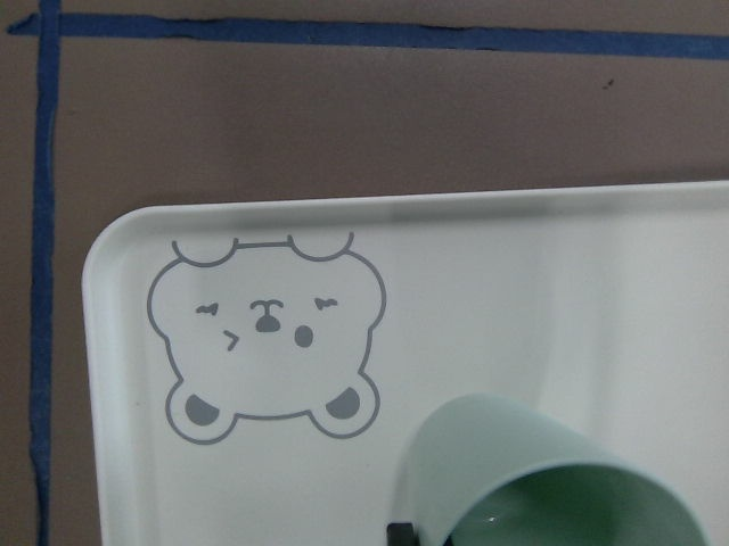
Does this frame include the tray?
Answer:
Yes.
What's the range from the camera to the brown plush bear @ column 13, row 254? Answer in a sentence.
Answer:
There isn't a brown plush bear in this view.
Find the bear and give the pixel.
Answer:
column 267, row 336
